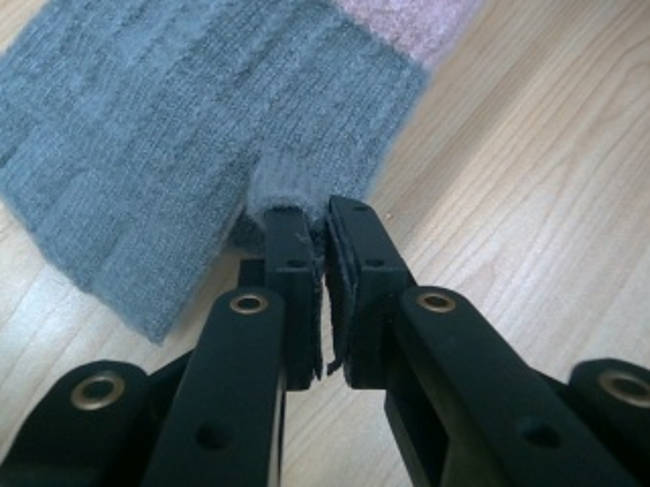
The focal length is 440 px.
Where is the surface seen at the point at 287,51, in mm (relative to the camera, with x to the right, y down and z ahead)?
(-13, -63, 144)

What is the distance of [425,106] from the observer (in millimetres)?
170

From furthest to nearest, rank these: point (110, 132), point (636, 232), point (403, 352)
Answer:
point (636, 232) → point (110, 132) → point (403, 352)

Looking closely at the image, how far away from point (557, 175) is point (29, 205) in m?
0.182

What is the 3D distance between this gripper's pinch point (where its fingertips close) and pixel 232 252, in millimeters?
47

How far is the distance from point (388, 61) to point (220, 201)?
7.3 cm

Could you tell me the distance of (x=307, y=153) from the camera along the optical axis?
0.469 feet

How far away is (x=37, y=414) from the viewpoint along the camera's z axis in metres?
0.053

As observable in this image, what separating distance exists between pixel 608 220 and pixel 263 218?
0.428ft

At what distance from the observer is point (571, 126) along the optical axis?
0.568ft

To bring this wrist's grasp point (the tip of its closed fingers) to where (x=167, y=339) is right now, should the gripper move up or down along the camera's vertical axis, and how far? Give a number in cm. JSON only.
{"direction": "down", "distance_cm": 2.4}

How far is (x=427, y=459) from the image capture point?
0.069 m

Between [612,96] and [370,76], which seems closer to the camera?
[370,76]

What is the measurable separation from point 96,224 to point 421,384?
112 mm

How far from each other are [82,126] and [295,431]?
119 mm

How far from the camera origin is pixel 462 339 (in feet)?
0.224

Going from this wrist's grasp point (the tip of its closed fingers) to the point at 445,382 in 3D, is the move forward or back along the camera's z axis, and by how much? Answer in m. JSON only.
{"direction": "back", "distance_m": 0.053}

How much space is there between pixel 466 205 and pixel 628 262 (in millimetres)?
59

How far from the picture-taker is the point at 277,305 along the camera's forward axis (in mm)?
75

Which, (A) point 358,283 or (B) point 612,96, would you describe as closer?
(A) point 358,283

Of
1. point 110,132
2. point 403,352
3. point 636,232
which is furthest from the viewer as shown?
point 636,232

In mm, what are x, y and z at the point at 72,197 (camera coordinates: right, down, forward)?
(-81, -15, 134)

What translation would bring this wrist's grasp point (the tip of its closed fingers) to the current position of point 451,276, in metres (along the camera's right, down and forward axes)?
(0.044, 0.004, 0.042)

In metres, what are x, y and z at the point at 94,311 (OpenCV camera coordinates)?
(-0.078, 0.023, 0.142)

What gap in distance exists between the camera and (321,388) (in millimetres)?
143

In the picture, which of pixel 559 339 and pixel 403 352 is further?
pixel 559 339

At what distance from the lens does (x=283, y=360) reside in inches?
2.69
